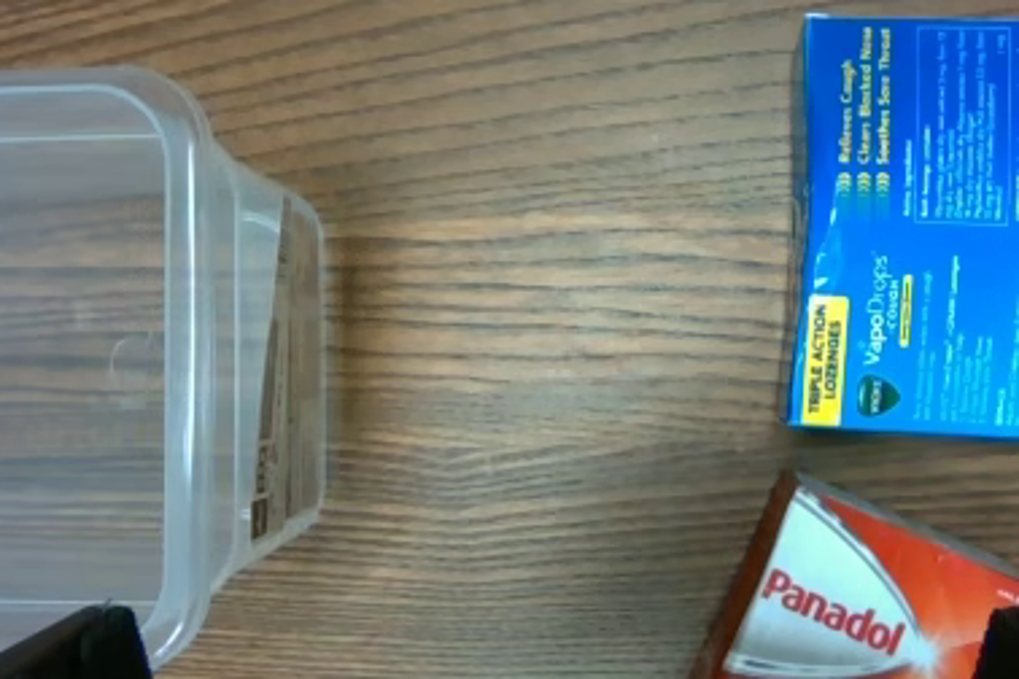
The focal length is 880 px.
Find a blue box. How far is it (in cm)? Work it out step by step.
Position in the image: (961, 109)
Endpoints: (949, 434), (963, 19)
Size in pixels = √((963 − 949)² + (434 − 19)²) = 415 px
Real size ≈ 11.1 cm
Depth = focal length × real size / size in pixels = 880 × 11.1 / 415 = 23.5 cm
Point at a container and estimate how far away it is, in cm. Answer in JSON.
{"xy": [12, 418], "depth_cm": 30.2}
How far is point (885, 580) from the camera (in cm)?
22.8
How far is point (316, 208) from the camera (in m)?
0.287
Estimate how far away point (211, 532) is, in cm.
19.8
